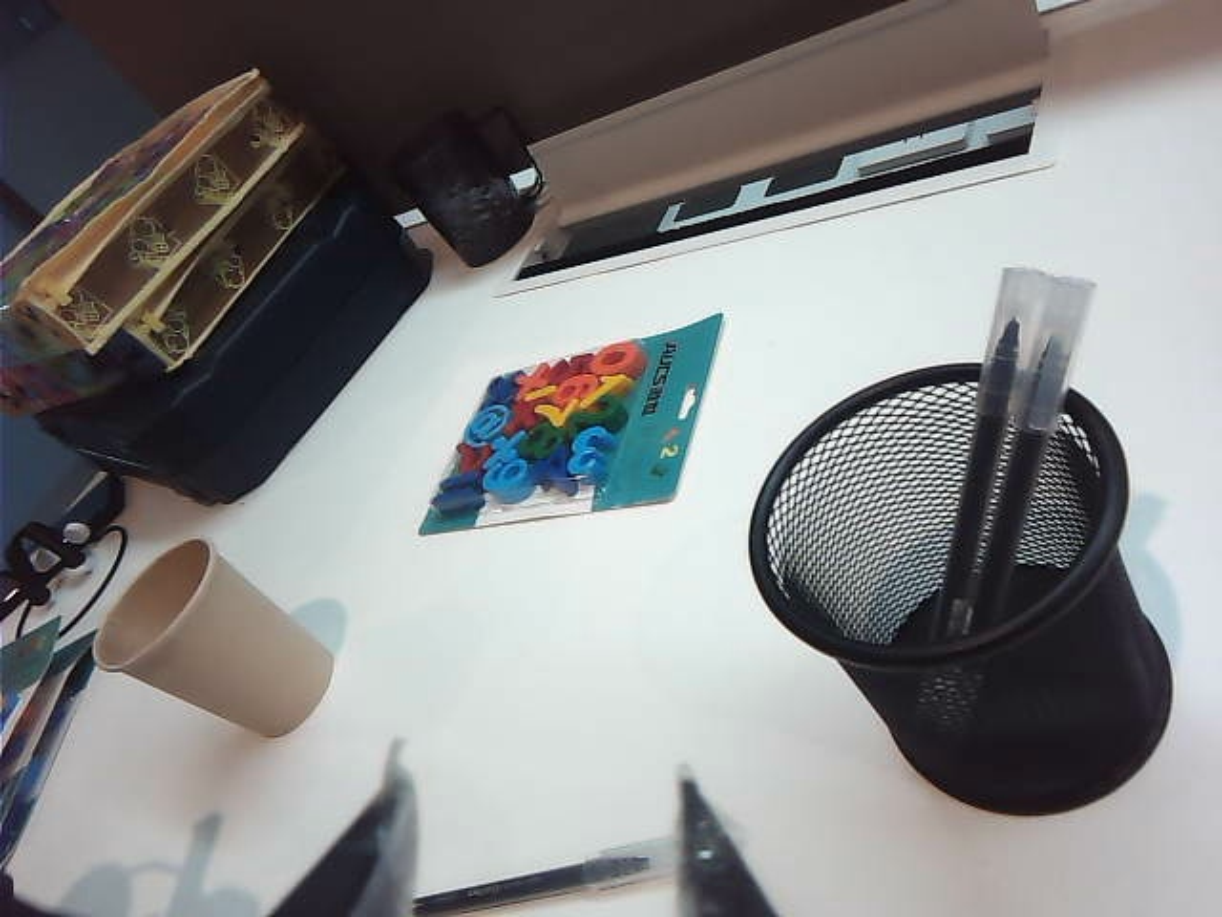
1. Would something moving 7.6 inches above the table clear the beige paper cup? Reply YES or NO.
YES
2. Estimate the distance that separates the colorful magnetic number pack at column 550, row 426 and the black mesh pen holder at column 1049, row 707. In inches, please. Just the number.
12.4
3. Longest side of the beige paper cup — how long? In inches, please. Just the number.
4.3
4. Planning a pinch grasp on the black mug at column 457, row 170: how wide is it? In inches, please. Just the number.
3.9
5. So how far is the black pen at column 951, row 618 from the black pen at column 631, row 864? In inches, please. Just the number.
5.7
